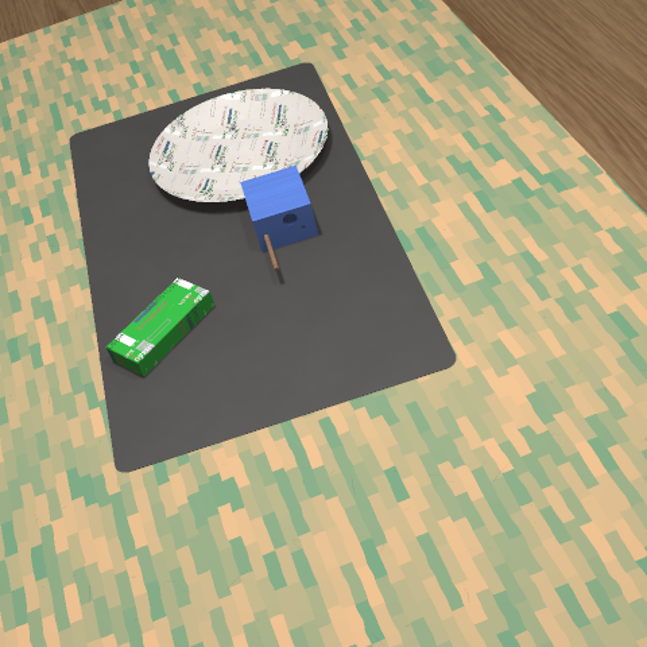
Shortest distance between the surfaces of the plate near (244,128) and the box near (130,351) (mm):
128
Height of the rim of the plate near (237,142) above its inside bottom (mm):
17
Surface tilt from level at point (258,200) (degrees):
0
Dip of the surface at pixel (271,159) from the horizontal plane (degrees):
0
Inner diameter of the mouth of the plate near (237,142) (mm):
223
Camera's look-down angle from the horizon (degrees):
45
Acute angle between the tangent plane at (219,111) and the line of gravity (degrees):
69
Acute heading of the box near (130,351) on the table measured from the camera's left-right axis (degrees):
53
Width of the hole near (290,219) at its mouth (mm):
16
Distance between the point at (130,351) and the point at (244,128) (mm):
398
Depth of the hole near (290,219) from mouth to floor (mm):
15
